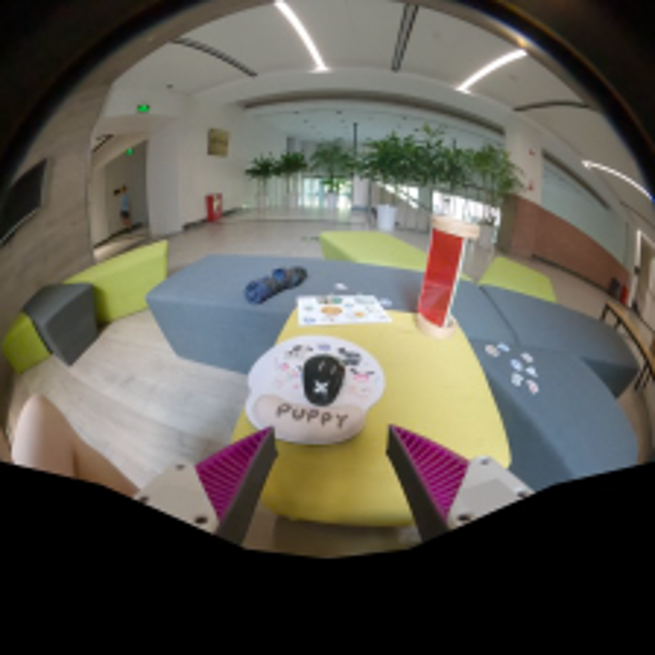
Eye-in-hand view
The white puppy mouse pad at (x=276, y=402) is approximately 21 cm in width.
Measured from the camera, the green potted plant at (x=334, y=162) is 525 cm away.
